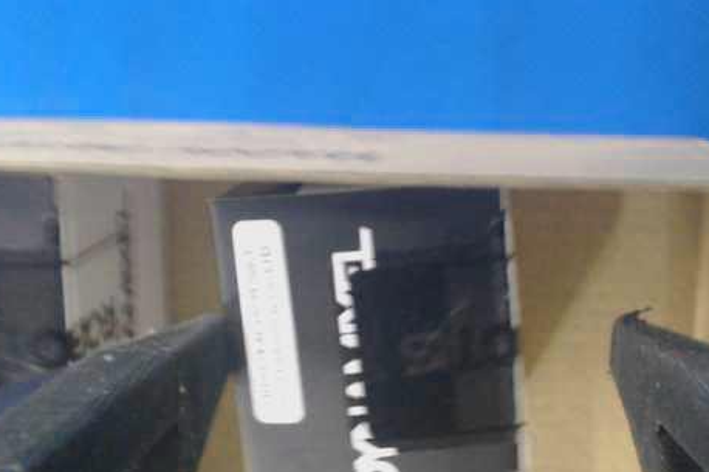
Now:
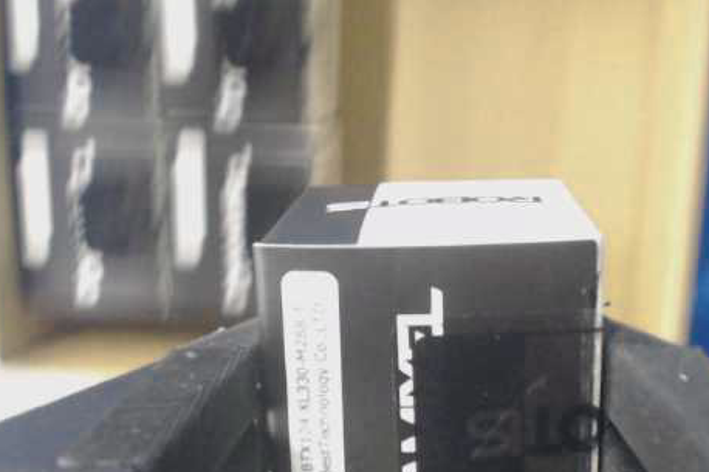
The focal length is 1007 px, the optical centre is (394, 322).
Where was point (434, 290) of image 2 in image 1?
moved
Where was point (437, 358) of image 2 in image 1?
moved
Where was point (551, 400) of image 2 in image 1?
moved
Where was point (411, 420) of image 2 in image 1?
moved
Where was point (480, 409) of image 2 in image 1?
moved
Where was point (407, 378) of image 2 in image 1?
moved
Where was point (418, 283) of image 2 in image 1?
moved
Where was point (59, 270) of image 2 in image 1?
out of view
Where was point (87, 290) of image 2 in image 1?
out of view
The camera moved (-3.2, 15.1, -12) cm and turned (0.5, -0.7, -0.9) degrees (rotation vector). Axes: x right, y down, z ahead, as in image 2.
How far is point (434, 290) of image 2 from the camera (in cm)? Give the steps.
In image 1: it moved, so can't triangulate
Depth: about 13.0 cm
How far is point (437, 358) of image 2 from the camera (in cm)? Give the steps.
In image 1: it moved, so can't triangulate
Depth: about 13.3 cm
